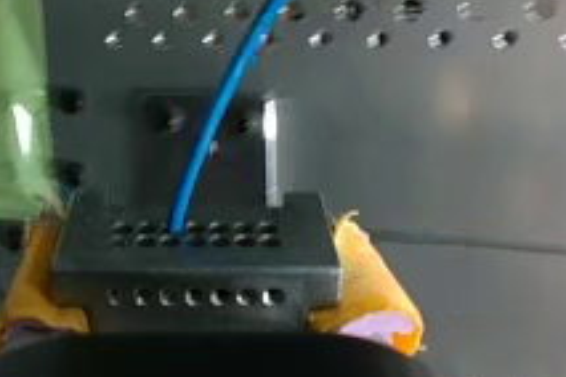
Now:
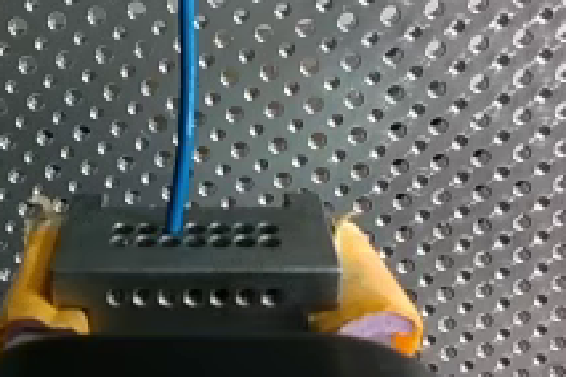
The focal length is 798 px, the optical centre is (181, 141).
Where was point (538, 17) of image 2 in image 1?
out of view
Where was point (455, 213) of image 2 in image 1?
out of view
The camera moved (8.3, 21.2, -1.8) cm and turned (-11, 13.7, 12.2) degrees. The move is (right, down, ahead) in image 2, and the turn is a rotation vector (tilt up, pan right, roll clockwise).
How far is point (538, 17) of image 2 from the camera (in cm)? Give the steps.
Same point in image 1: out of view, so can't triangulate
Depth by eye ≈ 37.8 cm
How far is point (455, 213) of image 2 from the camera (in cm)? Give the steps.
Same point in image 1: out of view, so can't triangulate
Depth by eye ≈ 42.1 cm
